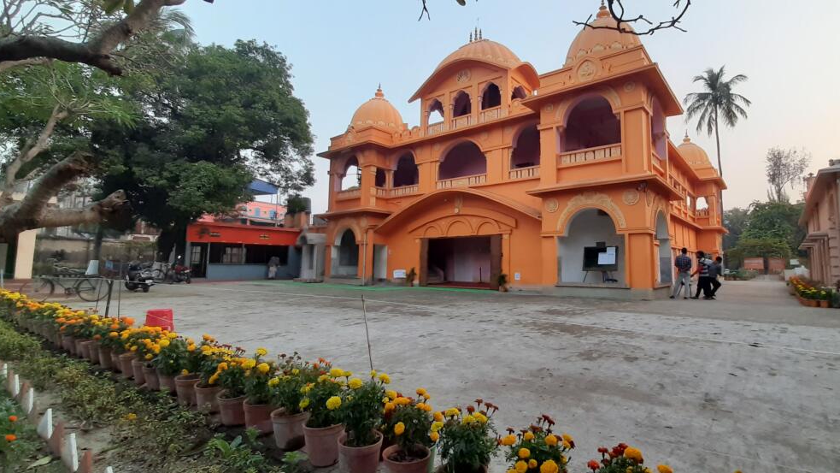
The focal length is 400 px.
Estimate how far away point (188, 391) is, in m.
3.223
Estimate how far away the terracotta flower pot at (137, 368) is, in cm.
371.0
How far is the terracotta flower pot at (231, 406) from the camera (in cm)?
289.1
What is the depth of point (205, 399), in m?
3.078
